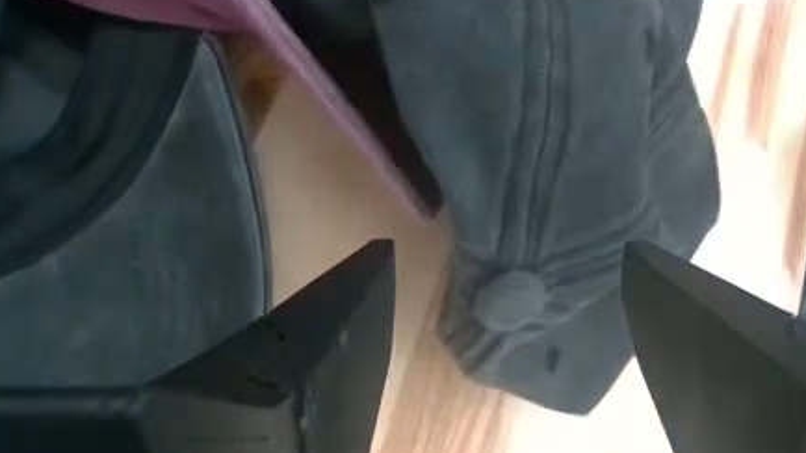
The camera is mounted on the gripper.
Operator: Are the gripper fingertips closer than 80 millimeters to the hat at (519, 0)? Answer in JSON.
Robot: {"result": true}
